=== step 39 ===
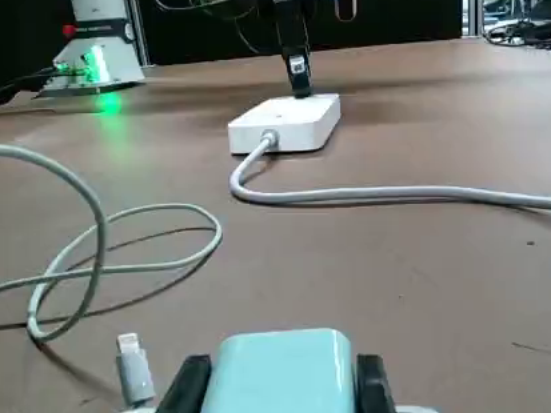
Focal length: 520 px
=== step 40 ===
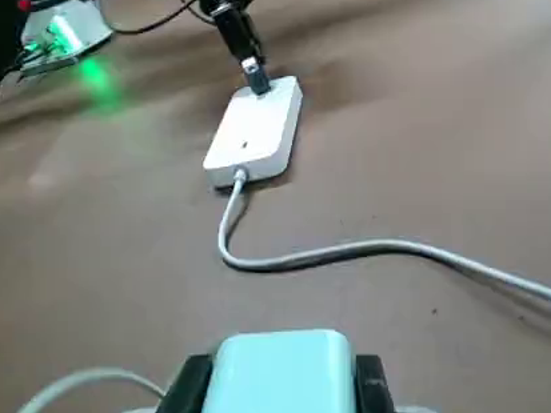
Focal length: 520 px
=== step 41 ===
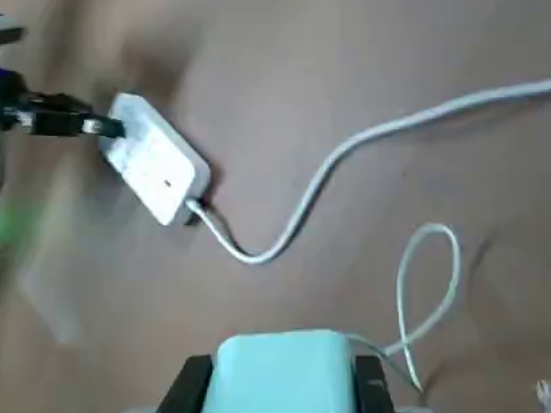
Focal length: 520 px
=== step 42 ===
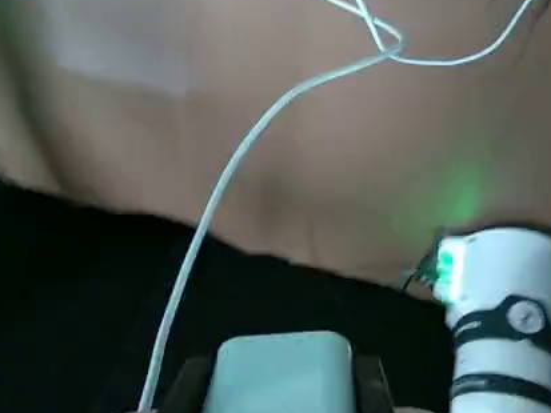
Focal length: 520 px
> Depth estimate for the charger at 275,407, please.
Approx. 12.5 centimeters
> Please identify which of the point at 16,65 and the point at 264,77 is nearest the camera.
The point at 264,77
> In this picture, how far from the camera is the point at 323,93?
Approx. 54.7 centimeters
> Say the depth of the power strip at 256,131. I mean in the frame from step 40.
Approx. 57.3 centimeters
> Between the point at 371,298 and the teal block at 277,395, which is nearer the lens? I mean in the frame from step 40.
The teal block at 277,395
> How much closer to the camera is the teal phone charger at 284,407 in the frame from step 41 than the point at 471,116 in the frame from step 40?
37.8 centimeters
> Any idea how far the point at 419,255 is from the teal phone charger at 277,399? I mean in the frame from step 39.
Approx. 14.8 centimeters
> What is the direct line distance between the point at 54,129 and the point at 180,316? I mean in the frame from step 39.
Approx. 58.8 centimeters
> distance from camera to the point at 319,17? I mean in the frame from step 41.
Approx. 51.4 centimeters
